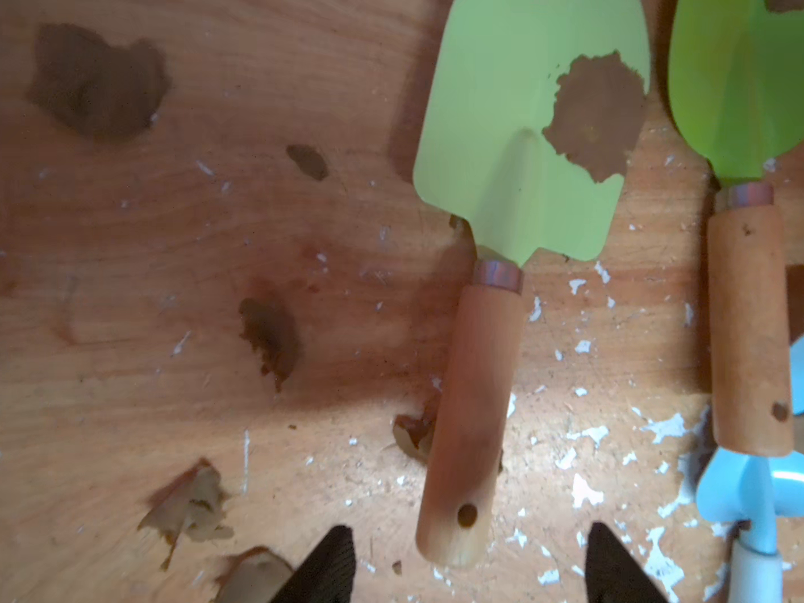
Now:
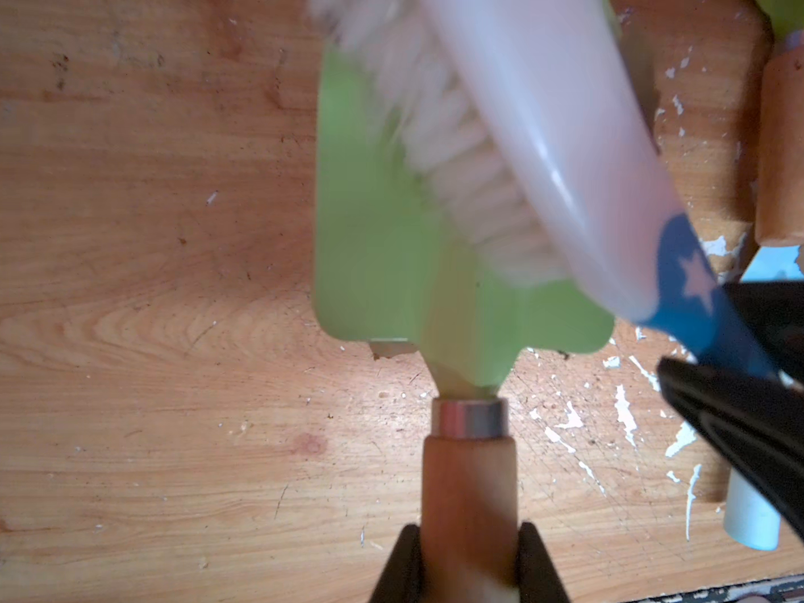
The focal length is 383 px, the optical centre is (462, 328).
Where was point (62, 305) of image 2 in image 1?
out of view
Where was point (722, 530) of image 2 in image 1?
out of view
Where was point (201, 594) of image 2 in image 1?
out of view
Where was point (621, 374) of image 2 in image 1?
[563, 589]
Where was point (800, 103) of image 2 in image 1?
[755, 276]
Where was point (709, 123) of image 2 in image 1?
[646, 287]
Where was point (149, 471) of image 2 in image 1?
out of view
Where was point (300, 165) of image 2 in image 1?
[109, 403]
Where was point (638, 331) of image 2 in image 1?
[578, 536]
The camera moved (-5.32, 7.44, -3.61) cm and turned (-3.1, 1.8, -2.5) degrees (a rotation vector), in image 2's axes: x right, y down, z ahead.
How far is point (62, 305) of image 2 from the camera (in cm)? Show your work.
Same point in image 1: out of view, so can't triangulate
Depth ≈ 15.2 cm
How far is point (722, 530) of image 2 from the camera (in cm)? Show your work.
Same point in image 1: out of view, so can't triangulate
Depth ≈ 24.8 cm
